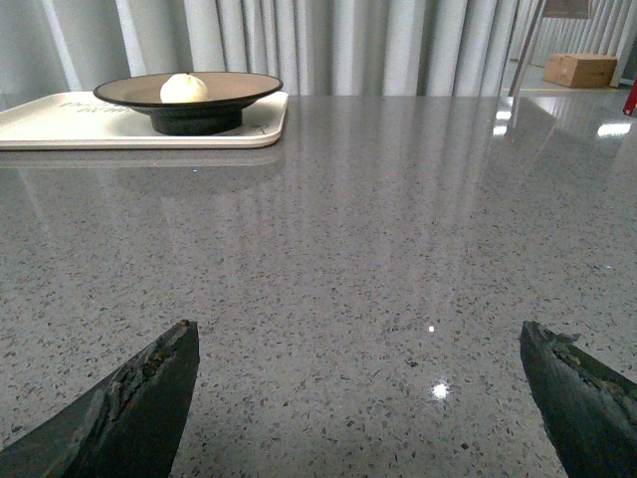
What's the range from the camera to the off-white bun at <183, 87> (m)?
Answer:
approx. 0.457 m
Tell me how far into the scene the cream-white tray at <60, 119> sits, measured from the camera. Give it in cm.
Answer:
approx. 52.9 cm
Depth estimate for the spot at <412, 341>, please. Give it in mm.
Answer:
approx. 191 mm
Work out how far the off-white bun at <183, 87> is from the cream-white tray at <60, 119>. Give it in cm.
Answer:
approx. 20.6 cm
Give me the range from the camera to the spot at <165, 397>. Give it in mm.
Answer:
approx. 84 mm
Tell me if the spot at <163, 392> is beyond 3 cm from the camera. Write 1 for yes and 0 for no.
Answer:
1
